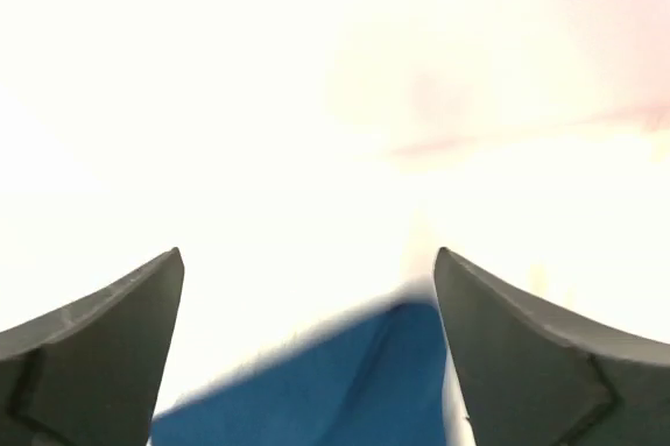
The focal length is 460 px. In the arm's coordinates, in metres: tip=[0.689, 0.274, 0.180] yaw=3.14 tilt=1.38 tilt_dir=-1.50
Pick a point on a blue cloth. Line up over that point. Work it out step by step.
Blue cloth: at (347, 409)
Where the gripper would land: (399, 345)
Offset right in the picture ~ -0.034 m
Offset up in the picture ~ -0.033 m
Picture right, in the arm's axes = (cos(yaw), sin(yaw)) = (cos(3.14), sin(3.14)) = (-1.000, 0.002)
Picture up, in the arm's axes = (-sin(yaw), cos(yaw)) = (-0.002, -1.000)
Move = offset right * picture right + offset up * picture up = -0.034 * (-1.000, 0.002) + (-0.033) * (-0.002, -1.000) = (0.034, 0.033) m
Goal = tip + move = (0.689, 0.274) + (0.034, 0.033) = (0.723, 0.307) m
Length of the move = sqrt(0.034**2 + 0.033**2) = 0.047 m
Already lined up (within 0.02 m)? 0.047 >= 0.02, so no
